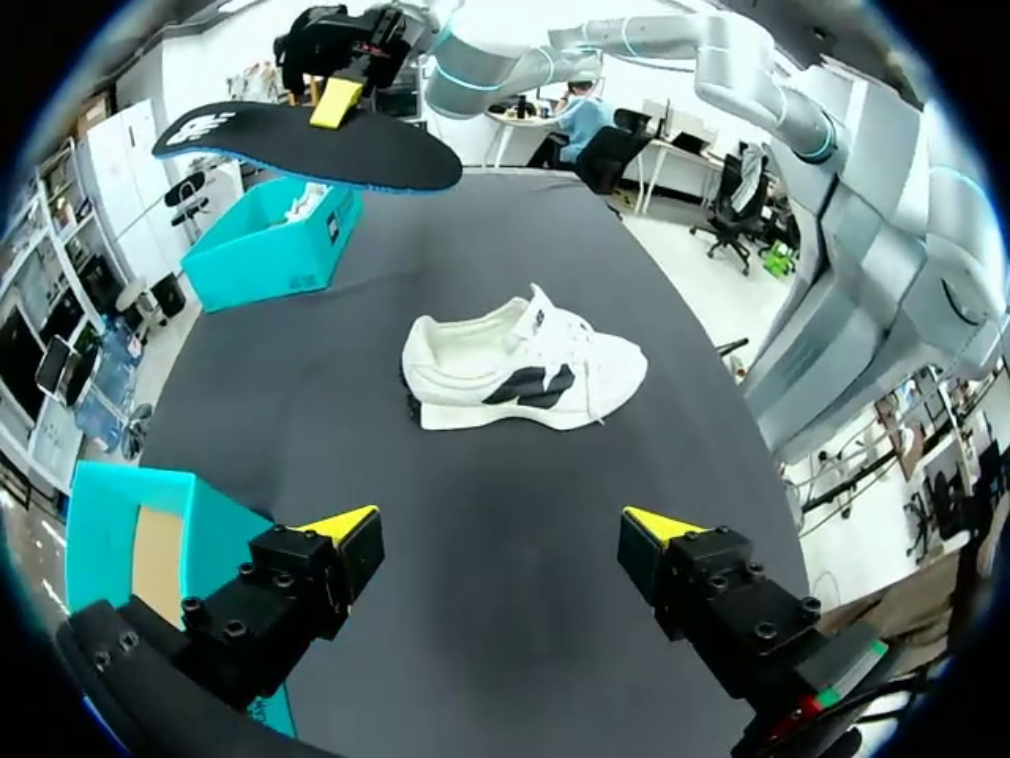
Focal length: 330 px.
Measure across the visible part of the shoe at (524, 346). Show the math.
Real span ≈ 12.7 cm
Opposite edges: (524, 300), (524, 417)
Span in pixels = 417 − 300 = 117 px
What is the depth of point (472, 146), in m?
2.558
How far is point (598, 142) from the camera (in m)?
1.684
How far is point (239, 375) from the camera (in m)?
0.387
